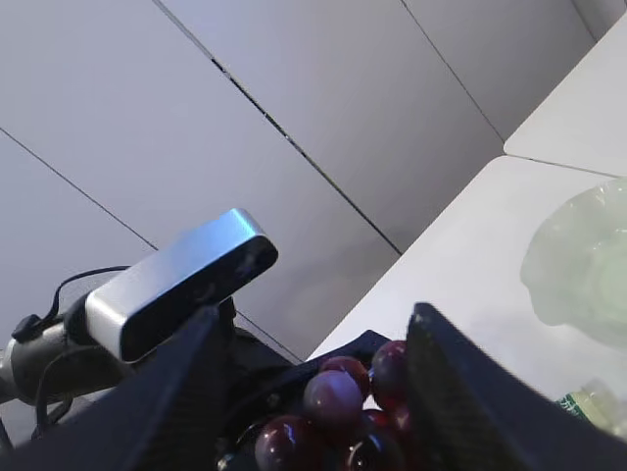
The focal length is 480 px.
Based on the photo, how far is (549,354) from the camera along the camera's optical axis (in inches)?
21.86

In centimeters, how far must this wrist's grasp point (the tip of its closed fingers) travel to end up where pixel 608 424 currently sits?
44.7

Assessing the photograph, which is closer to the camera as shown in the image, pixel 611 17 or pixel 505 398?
pixel 505 398

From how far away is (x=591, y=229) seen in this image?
23.71 inches

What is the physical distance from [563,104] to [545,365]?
50.1cm

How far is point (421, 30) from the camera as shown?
1163 mm

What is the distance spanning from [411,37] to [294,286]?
2.259ft

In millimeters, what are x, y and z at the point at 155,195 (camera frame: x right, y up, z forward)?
(-373, 49, 1125)

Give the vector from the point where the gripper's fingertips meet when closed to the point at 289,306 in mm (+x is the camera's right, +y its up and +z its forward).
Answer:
(-68, -217, 1175)

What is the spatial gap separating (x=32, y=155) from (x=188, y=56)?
0.394 m

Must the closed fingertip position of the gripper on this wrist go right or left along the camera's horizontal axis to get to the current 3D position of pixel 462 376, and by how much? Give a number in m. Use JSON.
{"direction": "right", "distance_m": 0.027}

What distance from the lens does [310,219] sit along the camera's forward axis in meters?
1.233

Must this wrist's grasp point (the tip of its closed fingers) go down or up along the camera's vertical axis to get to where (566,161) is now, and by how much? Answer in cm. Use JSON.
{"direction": "up", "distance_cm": 11.0}

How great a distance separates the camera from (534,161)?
0.805 m

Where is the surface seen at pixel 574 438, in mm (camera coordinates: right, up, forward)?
(36, -30, 66)

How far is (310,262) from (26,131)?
0.709 m

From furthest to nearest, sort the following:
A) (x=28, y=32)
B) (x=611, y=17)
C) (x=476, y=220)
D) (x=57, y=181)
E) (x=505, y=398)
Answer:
(x=611, y=17) → (x=57, y=181) → (x=28, y=32) → (x=476, y=220) → (x=505, y=398)

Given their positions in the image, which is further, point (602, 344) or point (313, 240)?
point (313, 240)

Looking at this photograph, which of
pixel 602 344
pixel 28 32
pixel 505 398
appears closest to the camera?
pixel 505 398

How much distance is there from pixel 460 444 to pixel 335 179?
1.147m

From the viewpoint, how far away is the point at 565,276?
1.908 ft

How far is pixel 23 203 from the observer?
106.0 cm

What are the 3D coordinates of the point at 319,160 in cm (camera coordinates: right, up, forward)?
(1.1, 14.0, 119.5)

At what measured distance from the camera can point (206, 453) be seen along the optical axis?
0.105m

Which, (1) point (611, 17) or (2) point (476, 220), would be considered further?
(1) point (611, 17)

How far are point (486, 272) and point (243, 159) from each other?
64.4cm

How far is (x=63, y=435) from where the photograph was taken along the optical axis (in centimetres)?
6.8
